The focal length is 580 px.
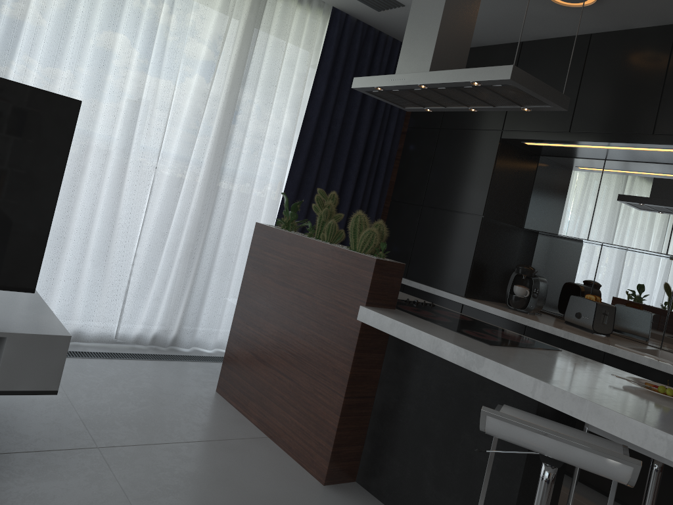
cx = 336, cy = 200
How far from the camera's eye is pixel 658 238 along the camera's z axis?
348cm

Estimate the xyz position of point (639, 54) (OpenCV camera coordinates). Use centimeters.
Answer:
(173, -83, 330)

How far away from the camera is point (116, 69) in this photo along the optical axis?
3.43 meters

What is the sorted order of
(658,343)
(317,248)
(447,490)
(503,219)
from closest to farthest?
(447,490)
(317,248)
(658,343)
(503,219)

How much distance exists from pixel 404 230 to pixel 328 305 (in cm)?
197

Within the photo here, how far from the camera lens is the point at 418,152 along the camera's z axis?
453 centimetres

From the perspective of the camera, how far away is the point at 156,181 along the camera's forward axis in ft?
11.9

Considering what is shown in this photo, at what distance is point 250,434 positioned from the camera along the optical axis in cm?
275

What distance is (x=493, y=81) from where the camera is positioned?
2.44 metres

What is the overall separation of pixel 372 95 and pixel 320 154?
3.52 ft

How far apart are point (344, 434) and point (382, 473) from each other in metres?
0.22

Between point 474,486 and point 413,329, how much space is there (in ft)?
1.90

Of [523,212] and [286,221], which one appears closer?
[286,221]

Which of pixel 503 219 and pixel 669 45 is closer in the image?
pixel 669 45

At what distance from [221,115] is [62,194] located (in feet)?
3.63

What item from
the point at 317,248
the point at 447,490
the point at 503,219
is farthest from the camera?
the point at 503,219

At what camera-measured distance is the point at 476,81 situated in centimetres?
250

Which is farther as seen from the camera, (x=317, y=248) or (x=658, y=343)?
(x=658, y=343)

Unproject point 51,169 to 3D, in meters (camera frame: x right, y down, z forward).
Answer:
(-1.00, -0.11, 2.04)

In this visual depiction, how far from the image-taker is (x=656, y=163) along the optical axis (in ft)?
11.8

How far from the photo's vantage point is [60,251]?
330cm

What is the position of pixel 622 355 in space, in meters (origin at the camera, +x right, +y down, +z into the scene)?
(1.49, 0.81, 3.03)

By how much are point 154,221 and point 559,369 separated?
8.51ft
